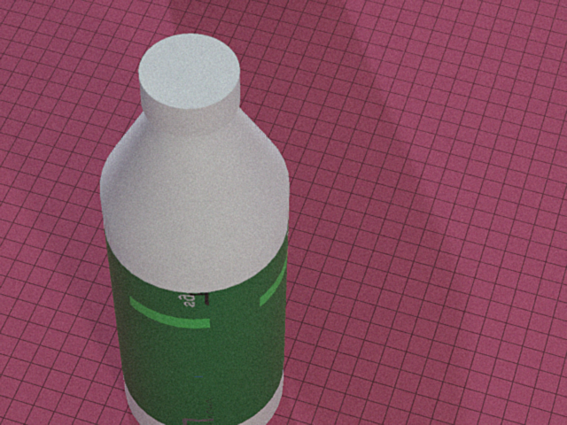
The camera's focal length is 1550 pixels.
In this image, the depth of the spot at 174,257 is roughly 48.6 centimeters.
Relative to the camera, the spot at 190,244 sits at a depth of 48.4 centimeters.
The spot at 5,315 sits 62.1 centimeters from the camera.
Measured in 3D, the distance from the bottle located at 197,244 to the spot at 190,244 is 0.2 centimeters.
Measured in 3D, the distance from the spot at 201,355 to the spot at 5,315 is 12.3 centimeters.
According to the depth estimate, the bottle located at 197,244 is 48.4 centimeters from the camera.
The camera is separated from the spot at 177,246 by 48.4 centimeters.
